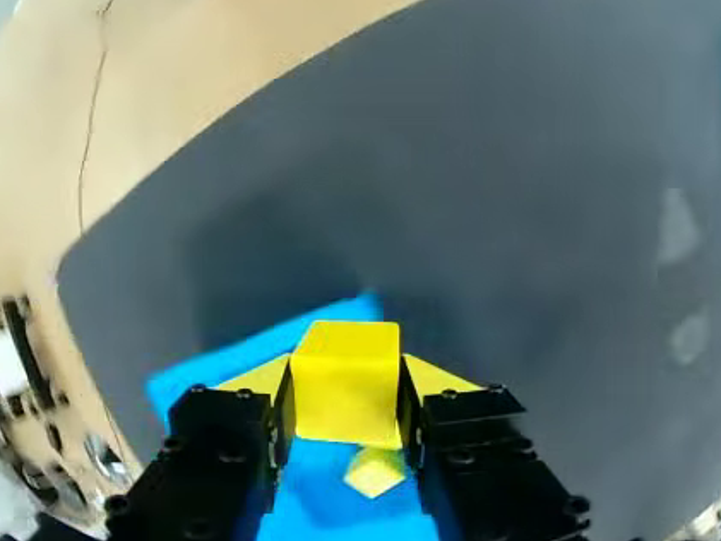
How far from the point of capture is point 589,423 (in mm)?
238

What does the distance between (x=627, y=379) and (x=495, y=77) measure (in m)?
0.26

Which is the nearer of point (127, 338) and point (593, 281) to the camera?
point (593, 281)

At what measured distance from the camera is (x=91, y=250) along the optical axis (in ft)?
0.97

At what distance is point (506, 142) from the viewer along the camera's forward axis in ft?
0.73

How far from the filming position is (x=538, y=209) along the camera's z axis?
0.744ft

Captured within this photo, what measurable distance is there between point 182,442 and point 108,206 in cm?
141.0

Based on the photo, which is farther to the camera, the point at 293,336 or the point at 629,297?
the point at 629,297

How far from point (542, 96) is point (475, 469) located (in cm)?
24.3

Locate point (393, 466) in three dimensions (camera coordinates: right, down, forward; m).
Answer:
(0.025, 0.147, 0.239)

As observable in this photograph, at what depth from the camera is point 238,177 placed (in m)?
0.26

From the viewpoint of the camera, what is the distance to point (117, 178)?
1101 mm

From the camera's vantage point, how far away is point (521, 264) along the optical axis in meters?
0.23

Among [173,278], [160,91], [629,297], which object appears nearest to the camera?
[629,297]

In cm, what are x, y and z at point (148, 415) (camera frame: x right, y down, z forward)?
(-21.7, 15.9, 30.9)

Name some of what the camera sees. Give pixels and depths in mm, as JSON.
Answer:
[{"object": "yellow cube", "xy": [348, 367], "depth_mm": 124}]

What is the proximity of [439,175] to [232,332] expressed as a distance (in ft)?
0.65

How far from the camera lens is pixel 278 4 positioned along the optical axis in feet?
3.01
